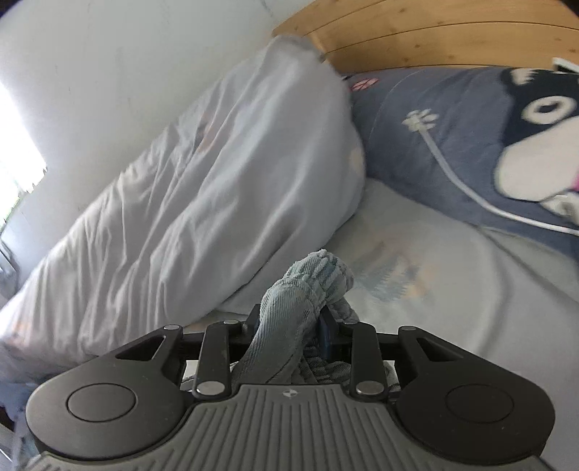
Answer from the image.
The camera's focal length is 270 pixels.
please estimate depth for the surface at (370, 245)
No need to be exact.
36 centimeters
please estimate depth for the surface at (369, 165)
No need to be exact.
47 centimeters
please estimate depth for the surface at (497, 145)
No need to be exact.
23 centimeters
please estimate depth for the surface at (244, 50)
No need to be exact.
88 centimeters
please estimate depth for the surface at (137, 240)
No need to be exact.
53 centimeters
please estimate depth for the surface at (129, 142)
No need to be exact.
86 centimeters
